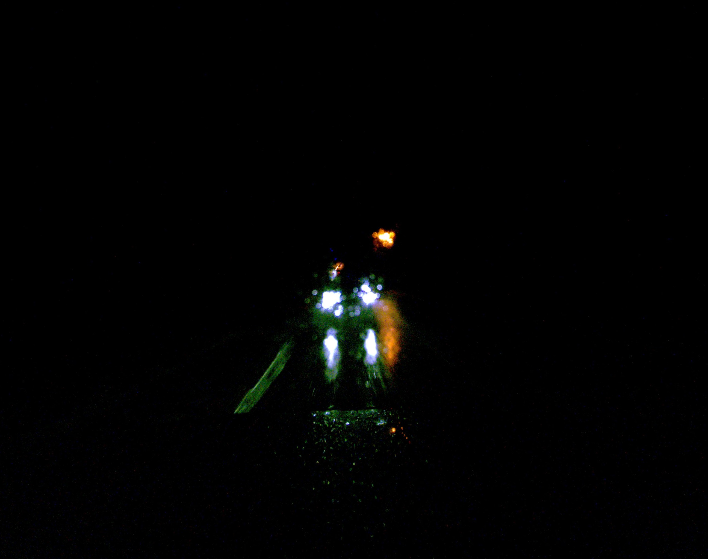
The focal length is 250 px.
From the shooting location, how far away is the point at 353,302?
29.7 feet

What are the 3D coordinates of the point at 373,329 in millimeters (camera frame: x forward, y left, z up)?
(8066, -594, -1534)

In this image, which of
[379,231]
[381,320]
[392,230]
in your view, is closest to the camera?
[381,320]

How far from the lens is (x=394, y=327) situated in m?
8.07

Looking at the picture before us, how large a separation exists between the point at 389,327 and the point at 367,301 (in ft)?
6.82

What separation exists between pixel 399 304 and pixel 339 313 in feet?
22.5

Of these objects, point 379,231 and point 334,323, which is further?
point 379,231

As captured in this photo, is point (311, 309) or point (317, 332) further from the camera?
point (311, 309)

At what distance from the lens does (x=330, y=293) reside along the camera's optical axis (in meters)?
10.1

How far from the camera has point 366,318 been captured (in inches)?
360

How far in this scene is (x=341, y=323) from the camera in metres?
8.99

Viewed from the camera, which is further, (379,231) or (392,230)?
(379,231)

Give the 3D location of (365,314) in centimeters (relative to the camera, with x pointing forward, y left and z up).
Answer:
(911, -38, -117)

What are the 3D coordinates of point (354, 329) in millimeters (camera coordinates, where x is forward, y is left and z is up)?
(9431, 21, -1792)

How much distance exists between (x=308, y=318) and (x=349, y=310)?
2636 millimetres

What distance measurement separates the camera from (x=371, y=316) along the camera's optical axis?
10.6m

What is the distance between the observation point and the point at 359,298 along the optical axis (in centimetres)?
972

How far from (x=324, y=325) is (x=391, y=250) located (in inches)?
839

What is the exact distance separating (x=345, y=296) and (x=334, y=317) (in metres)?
0.91

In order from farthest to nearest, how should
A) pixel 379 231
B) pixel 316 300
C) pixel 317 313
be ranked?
1. pixel 379 231
2. pixel 316 300
3. pixel 317 313

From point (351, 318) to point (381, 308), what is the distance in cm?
432

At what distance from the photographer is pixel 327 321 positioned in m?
9.01

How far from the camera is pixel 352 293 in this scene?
9898 millimetres
